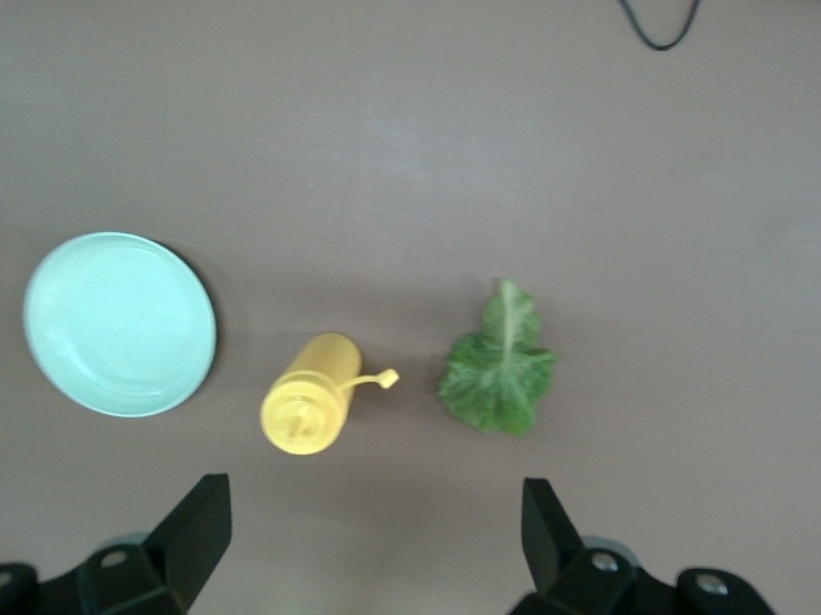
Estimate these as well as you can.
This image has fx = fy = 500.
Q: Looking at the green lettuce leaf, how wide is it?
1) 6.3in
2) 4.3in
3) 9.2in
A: 2
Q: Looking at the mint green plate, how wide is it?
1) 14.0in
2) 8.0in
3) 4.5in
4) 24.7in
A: 2
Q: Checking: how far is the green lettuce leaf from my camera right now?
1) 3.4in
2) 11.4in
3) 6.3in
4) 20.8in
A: 4
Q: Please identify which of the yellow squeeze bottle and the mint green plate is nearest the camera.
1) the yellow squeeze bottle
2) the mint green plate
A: 1
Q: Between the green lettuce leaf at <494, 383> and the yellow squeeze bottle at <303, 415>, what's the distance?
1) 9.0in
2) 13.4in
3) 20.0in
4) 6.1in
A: 1
